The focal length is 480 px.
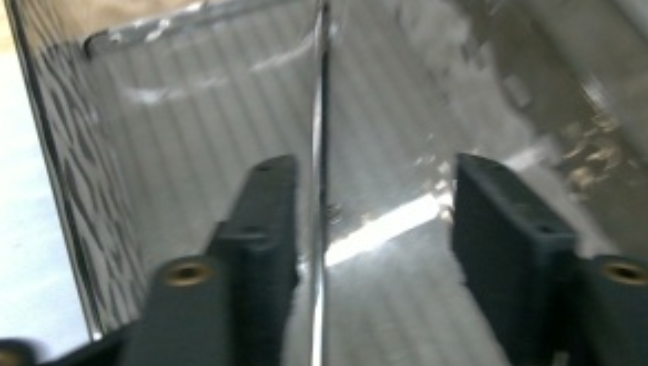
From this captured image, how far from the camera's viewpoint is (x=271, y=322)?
3.06 inches

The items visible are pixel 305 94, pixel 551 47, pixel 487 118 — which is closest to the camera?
pixel 551 47

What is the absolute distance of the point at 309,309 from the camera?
0.609 ft

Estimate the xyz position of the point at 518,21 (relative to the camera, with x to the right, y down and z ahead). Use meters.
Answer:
(0.068, -0.056, 0.163)

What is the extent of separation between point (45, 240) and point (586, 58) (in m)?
0.222

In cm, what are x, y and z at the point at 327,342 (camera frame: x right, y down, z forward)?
(0.1, 5.9, 18.1)

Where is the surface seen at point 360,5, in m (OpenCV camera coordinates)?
(0.019, -0.092, 0.246)

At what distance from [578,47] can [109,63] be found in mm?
203

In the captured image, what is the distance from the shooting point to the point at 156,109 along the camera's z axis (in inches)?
8.50

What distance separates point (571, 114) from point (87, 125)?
0.559ft

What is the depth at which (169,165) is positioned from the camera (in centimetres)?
20.6

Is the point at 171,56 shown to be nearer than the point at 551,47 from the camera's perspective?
No

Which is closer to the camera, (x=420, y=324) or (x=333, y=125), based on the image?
(x=420, y=324)

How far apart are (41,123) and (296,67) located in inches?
4.94

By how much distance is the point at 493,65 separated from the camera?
0.184 meters

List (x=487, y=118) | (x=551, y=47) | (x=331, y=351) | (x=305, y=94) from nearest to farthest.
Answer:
(x=551, y=47)
(x=331, y=351)
(x=487, y=118)
(x=305, y=94)

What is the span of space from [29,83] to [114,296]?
62 mm

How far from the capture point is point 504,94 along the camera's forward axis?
0.184 m

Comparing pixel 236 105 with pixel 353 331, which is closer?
pixel 353 331

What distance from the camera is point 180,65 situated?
22.6 centimetres

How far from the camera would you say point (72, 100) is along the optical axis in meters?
0.169

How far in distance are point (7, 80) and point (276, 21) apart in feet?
0.411

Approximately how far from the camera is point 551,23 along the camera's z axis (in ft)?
0.630
